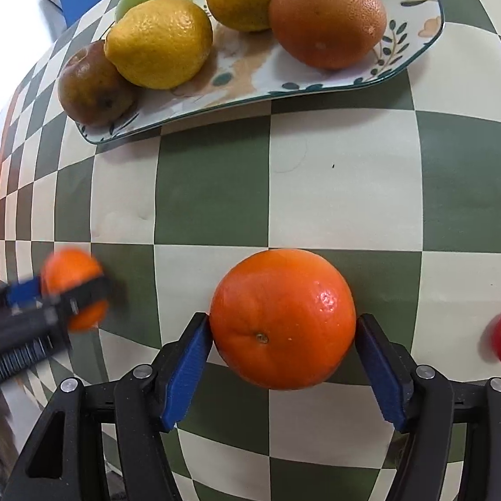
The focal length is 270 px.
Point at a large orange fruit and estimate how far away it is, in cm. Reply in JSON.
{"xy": [283, 309], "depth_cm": 8.9}
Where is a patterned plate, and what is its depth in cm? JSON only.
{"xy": [249, 68], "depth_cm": 13.3}
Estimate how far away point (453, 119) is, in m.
0.113
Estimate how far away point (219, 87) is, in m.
0.136
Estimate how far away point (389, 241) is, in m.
0.127
